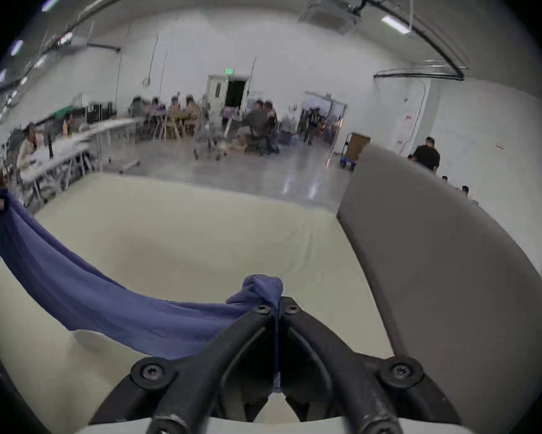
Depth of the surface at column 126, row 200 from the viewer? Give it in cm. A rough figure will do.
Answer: About 80 centimetres.
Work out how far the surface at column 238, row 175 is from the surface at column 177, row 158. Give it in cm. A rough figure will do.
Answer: About 128 centimetres.
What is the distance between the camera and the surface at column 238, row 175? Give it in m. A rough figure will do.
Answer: About 2.75 metres.
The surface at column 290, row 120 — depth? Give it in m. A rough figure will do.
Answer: About 5.85 metres.
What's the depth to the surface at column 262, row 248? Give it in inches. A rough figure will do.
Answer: About 29 inches.
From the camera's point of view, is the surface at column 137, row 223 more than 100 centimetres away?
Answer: No.
